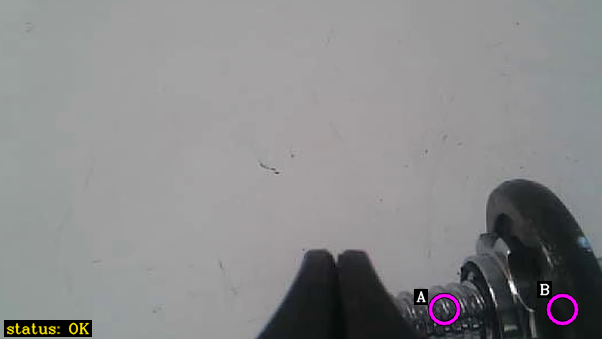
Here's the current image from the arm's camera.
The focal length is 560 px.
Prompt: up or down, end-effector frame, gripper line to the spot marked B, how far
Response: Down: 0.037 meters

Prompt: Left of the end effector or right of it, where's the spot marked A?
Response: Right

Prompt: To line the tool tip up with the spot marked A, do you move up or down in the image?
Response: Down

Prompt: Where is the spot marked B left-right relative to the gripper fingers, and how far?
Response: Right: 0.071 meters

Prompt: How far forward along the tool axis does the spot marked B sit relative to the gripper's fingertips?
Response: Approx. 0.043 meters

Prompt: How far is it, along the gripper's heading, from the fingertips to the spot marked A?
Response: Approx. 0.064 meters

